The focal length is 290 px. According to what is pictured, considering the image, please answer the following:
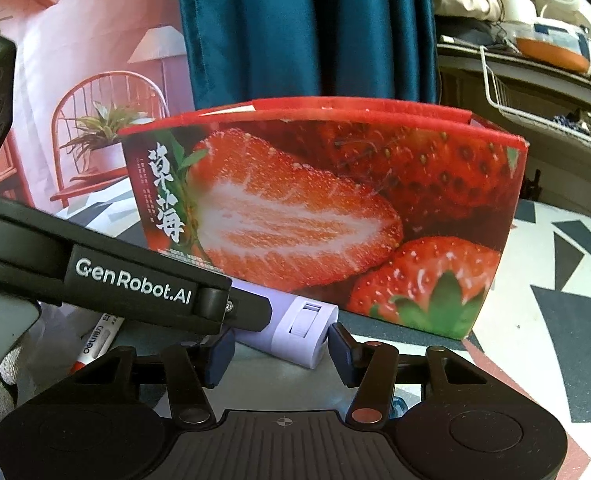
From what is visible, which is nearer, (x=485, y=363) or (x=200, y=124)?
(x=485, y=363)

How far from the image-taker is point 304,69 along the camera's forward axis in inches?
16.57

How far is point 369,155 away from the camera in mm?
139

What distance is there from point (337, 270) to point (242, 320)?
0.075 m

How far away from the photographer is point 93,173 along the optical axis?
77.8 cm

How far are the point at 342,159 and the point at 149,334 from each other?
0.169 m

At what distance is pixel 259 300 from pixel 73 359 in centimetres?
14.9

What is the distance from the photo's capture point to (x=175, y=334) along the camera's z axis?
7.17 inches

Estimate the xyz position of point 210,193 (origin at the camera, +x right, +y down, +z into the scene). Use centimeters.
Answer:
(-6.0, -3.4, 20.1)

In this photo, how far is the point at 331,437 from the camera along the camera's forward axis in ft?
0.159

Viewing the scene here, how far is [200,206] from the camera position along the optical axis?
0.212 meters

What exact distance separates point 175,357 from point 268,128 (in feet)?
0.420

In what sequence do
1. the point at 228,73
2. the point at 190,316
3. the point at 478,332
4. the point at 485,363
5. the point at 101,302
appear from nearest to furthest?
the point at 101,302, the point at 190,316, the point at 485,363, the point at 478,332, the point at 228,73

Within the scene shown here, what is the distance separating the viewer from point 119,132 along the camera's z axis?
22.1 cm

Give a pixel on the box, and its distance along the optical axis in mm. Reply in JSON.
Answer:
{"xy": [333, 206], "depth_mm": 162}

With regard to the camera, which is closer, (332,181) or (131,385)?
(131,385)

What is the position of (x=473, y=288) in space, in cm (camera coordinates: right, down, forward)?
(10.1, 2.5, 14.2)

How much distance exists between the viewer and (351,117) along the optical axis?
0.439 feet
